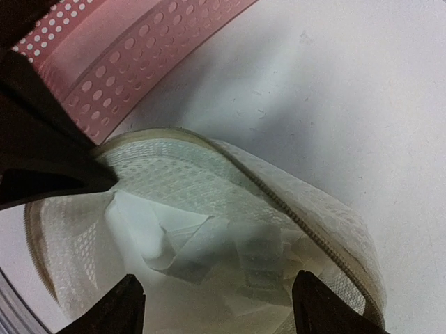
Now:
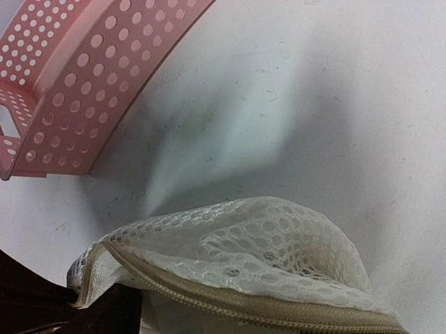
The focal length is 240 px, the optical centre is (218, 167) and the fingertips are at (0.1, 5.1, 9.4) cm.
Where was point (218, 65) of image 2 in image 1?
[220, 83]
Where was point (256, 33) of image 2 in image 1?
[256, 61]
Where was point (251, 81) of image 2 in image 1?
[247, 100]
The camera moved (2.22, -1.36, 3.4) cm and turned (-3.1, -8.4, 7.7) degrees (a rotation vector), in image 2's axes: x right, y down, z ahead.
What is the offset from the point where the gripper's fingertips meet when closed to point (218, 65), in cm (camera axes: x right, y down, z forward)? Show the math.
Same point in image 1: (220, 83)
Lens distortion: small
With the camera's turn undone = (220, 83) rotated by (3.1, 8.4, -7.7) degrees = (243, 65)
Disparity in x = 243 − 218 = 25 px
Pixels from centre = 243 − 218 = 25 px
Depth = (focal length × move right − pixels from centre × move ahead) ÷ disparity = (240 × 2.22 − 25 × 3.4) ÷ 25 = (532.8 − 85) ÷ 25 = 447.8 ÷ 25 = 17.9 cm
Right of the camera ≈ 0.0 cm
Down from the camera ≈ -8.1 cm
From the fingertips = (right, down, depth) − fingertips = (0.0, -8.1, 17.9) − (0.1, 5.1, 9.4) = (-0.1, -13.2, 8.5) cm
Is that point where the fingertips would close? no
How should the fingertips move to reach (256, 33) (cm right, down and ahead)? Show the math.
Same point in image 1: (256, 61)
Lens distortion: too large to triangulate
Estimated depth ≈ 16.8 cm
Right of the camera ≈ 3.1 cm
Down from the camera ≈ -10.6 cm
From the fingertips = (right, down, depth) − fingertips = (3.1, -10.6, 16.8) − (0.1, 5.1, 9.4) = (3.0, -15.7, 7.4) cm
Is that point where the fingertips would close? no
